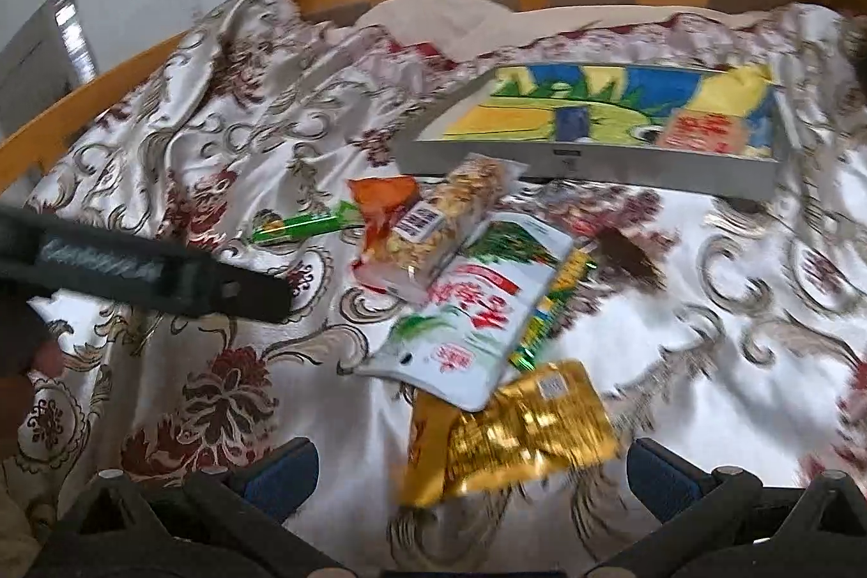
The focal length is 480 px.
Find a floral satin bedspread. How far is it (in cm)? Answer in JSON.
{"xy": [809, 332], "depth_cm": 23.3}
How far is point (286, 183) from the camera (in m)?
0.427
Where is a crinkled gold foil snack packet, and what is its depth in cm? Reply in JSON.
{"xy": [543, 424], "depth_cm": 22.9}
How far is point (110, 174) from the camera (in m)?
0.389
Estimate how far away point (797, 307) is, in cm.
25.0
